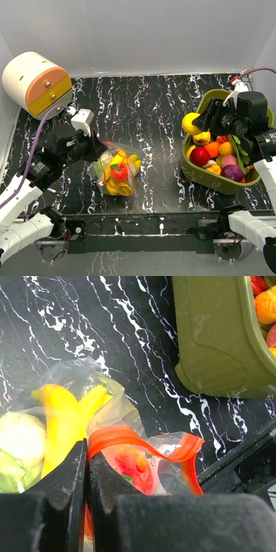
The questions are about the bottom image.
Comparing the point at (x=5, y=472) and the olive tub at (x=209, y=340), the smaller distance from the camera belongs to the point at (x=5, y=472).
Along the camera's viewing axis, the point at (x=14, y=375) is 33.0 centimetres out.
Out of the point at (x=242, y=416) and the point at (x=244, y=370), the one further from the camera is the point at (x=242, y=416).
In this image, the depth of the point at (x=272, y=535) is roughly 3.5 centimetres.
